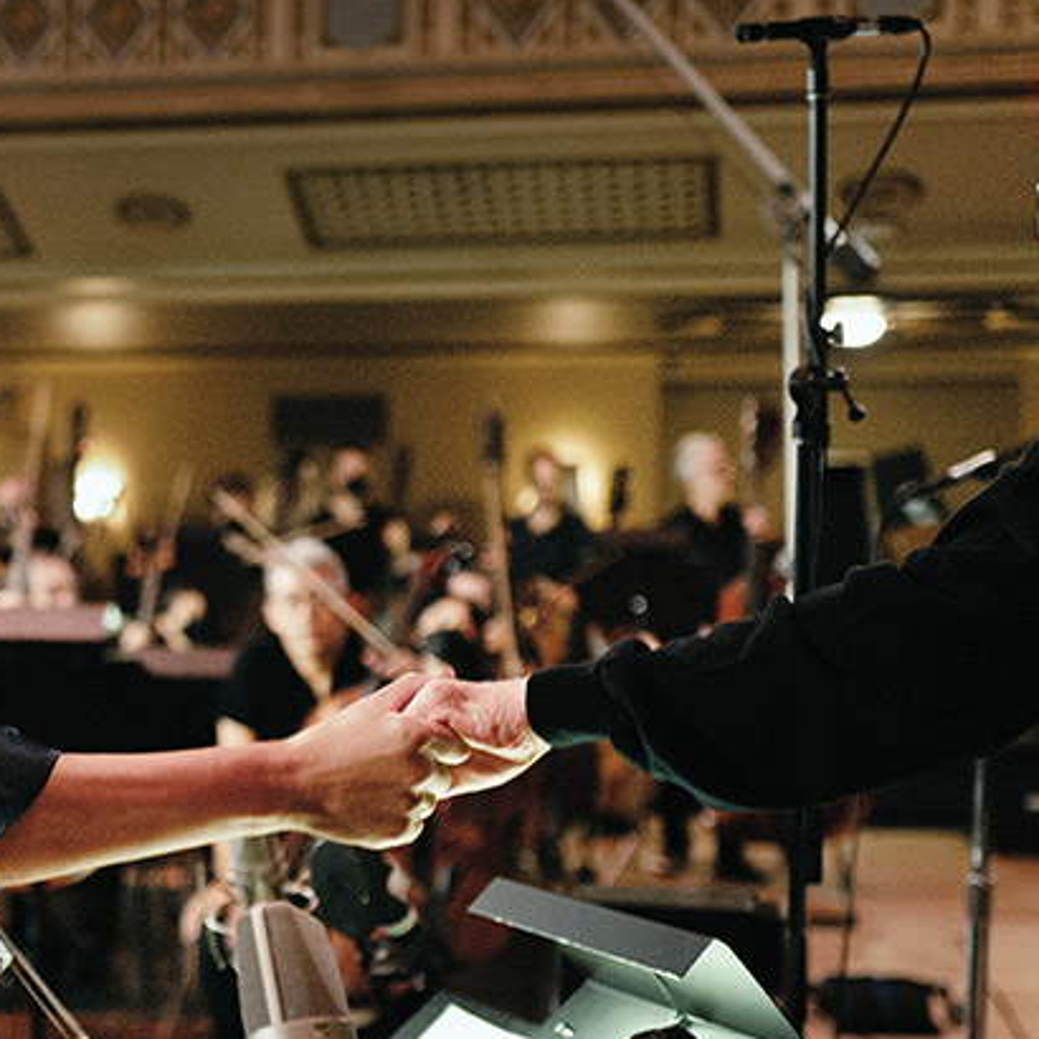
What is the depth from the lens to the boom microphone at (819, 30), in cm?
265.2
